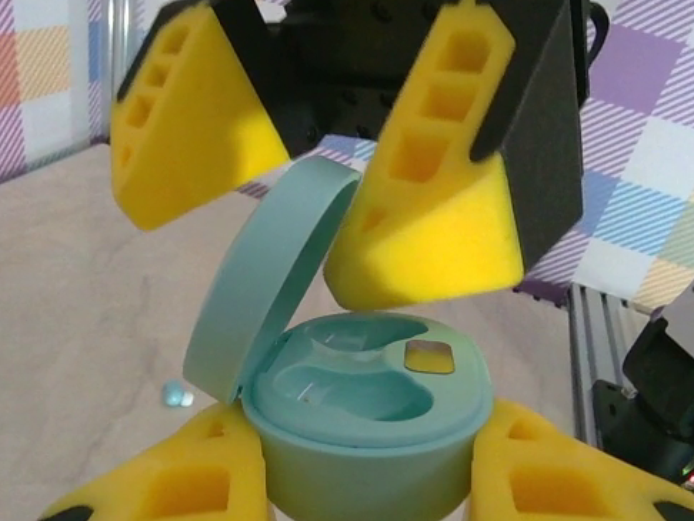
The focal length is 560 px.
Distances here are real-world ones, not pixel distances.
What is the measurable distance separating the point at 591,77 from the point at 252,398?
70.5cm

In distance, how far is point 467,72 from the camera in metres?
0.112

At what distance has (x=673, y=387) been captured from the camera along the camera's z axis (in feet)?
1.450

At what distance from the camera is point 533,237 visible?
113 mm

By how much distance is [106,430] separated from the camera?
0.436 meters

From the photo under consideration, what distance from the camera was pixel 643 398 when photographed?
48.0cm

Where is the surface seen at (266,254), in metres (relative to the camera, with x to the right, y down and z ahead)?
(-0.012, -0.001, 0.081)

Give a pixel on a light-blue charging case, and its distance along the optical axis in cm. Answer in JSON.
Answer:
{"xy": [367, 451], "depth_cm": 7.2}

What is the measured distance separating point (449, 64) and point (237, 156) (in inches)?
3.40

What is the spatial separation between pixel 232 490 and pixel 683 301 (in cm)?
46.5

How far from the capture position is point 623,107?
0.671 m

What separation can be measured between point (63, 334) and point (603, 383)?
53.8 cm

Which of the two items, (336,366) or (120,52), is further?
(120,52)

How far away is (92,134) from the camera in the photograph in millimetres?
864

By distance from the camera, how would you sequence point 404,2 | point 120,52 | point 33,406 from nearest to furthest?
point 404,2
point 33,406
point 120,52

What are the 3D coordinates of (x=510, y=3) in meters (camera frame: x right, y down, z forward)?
(0.031, -0.049, 0.102)

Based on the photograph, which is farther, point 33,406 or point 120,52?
point 120,52

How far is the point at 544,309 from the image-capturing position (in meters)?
0.719
